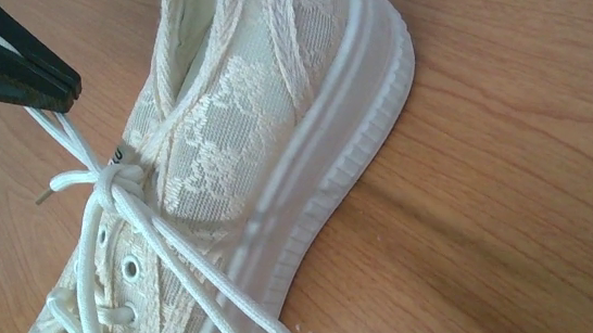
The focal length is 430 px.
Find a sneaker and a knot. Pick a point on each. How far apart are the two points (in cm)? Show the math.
Sneaker: pixel (272, 98), depth: about 12.6 cm
Knot: pixel (124, 176), depth: about 13.2 cm
Difference in the image plane: about 5.1 cm
Depth difference = 13.2 - 12.6 = 0.6 cm
Total distance = sqrt(difference in the image plane^2 + depth difference^2) = sqrt(5.1^2 + 0.6^2) = 5.1 cm
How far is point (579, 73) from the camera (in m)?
0.138
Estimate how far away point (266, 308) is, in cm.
15.8
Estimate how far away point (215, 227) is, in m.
0.133
